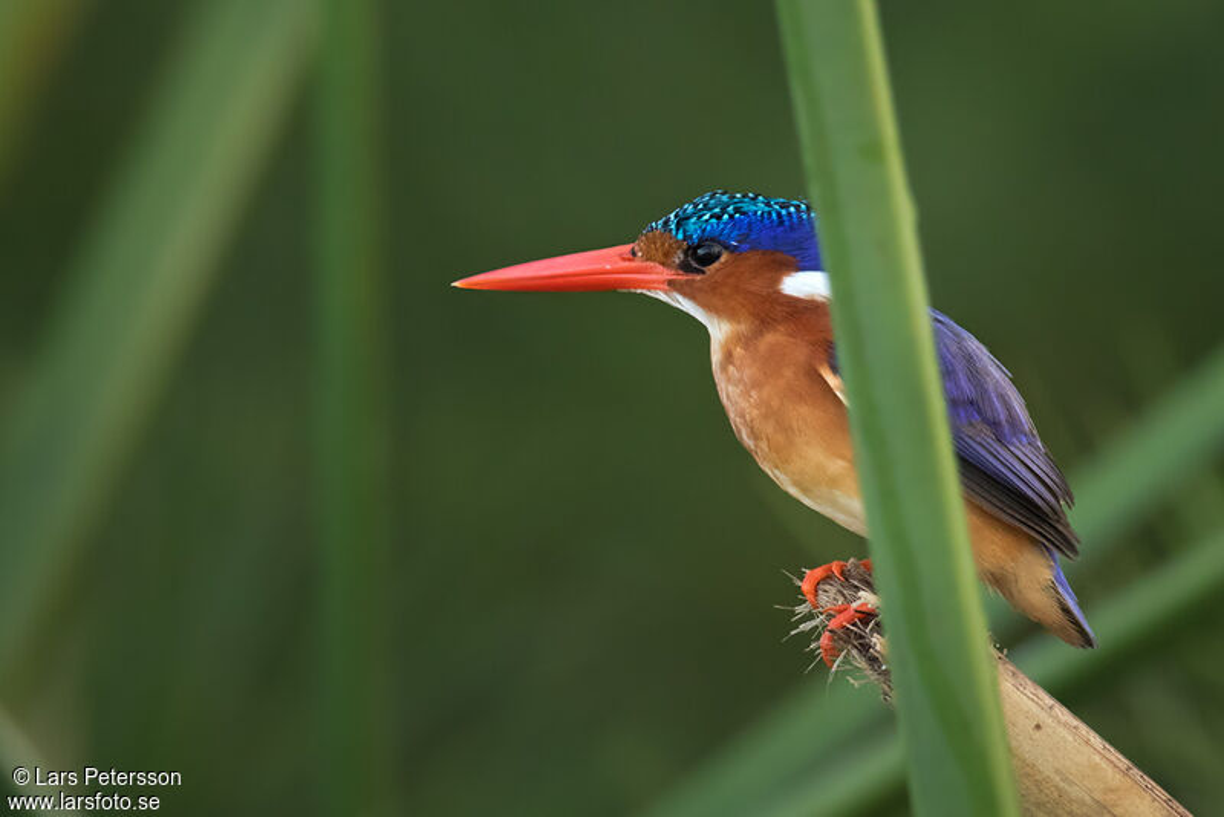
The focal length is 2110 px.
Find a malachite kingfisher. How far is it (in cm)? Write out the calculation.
Position in the image: (808, 397)
Edge pixels: (638, 240), (1093, 635)
Size in the image = √((1093 − 638)² + (635 − 240)²) = 603 px
True size ≈ 9.2 cm
Depth = focal length × true size ÷ size in the image = 2110 × 9.2 ÷ 603 = 32.2 cm
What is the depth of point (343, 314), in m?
0.353
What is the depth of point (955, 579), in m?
0.224
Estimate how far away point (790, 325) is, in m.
0.333
